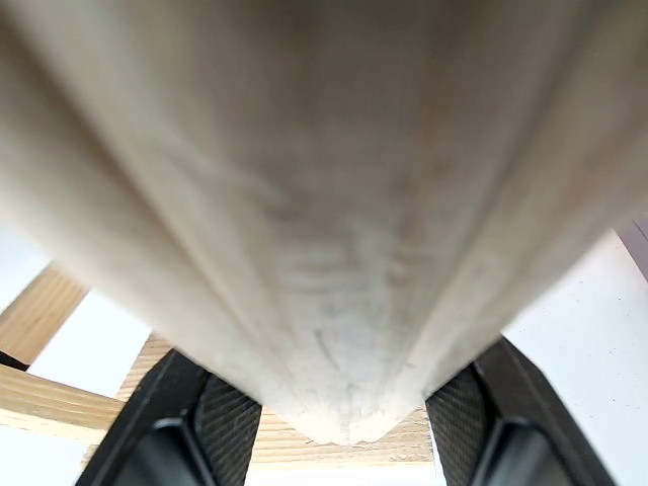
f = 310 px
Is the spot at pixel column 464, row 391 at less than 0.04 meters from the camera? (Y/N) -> N
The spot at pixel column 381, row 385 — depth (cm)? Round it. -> Maybe 7 centimeters.
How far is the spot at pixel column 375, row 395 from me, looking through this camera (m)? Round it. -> About 0.07 meters from the camera.
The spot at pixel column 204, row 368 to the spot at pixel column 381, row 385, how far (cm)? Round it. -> Close to 4 centimeters.
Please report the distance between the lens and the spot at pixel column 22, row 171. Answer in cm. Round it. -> Estimated at 4 centimeters.
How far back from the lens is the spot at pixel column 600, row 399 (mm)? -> Looks like 199 millimeters.
